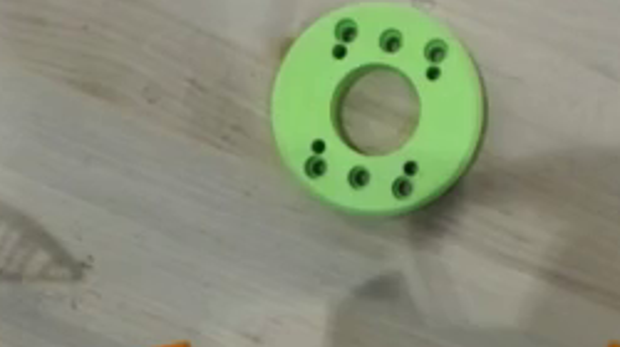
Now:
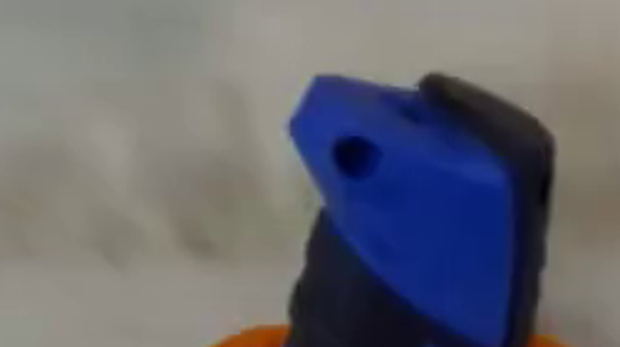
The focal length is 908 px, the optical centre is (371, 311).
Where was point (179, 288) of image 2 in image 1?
out of view
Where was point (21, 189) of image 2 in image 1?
out of view
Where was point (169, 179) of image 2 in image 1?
out of view
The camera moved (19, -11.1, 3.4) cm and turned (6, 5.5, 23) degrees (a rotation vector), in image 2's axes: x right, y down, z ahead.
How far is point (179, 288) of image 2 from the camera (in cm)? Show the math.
Match in image 1: out of view, so can't triangulate
Depth by eye ≈ 36.1 cm
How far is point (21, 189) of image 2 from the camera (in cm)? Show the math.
Match in image 1: out of view, so can't triangulate
Depth by eye ≈ 35.6 cm
